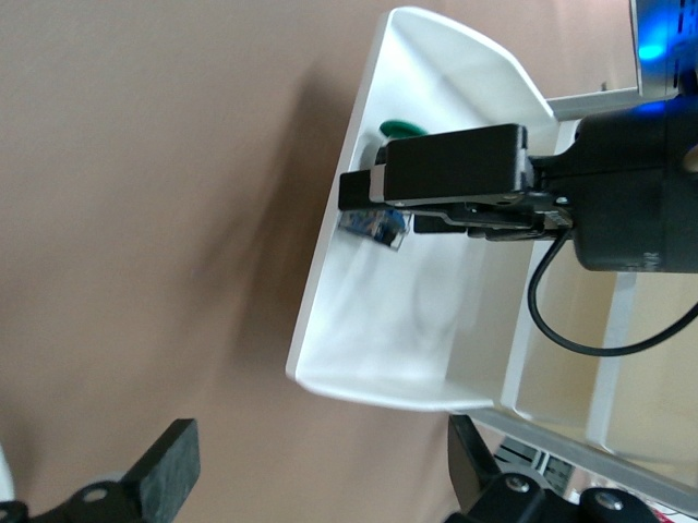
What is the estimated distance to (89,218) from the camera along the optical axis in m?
0.247

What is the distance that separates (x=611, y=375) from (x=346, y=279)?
0.203 metres

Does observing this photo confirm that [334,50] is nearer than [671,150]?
No

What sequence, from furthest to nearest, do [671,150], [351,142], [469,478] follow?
[351,142], [671,150], [469,478]

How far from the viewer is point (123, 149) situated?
10.02 inches

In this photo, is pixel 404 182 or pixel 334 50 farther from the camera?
pixel 334 50

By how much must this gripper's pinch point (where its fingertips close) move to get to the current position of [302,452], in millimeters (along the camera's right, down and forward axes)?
(-38, 117, 241)

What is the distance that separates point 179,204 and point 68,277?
0.261 ft

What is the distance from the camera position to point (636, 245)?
0.611 ft

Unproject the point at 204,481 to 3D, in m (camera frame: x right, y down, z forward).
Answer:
(-0.117, 0.170, 0.331)

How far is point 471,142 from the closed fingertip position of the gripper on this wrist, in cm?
13.7

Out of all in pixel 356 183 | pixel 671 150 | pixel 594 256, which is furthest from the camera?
pixel 356 183

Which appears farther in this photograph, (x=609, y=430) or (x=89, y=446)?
(x=609, y=430)

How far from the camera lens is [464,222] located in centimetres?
22.4

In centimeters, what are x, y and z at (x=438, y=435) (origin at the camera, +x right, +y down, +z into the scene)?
(12.3, 24.0, 59.7)

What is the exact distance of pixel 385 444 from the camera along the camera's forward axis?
0.505 metres

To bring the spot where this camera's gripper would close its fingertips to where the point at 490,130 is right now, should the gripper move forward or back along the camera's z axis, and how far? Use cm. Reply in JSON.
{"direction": "forward", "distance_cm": 2.0}

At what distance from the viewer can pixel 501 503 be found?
0.316ft

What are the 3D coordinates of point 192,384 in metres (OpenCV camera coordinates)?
(-0.118, 0.087, 0.311)

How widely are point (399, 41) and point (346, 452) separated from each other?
0.394 metres

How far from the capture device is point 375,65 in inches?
10.36

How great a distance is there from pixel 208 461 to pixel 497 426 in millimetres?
233

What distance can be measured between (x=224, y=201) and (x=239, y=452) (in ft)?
0.684

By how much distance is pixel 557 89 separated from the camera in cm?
69.2

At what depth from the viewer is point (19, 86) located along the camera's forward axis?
0.216 meters

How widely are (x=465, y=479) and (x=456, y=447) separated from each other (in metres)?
0.011

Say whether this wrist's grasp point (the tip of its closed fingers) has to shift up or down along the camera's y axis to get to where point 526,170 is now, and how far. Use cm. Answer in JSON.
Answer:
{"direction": "up", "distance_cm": 10.4}
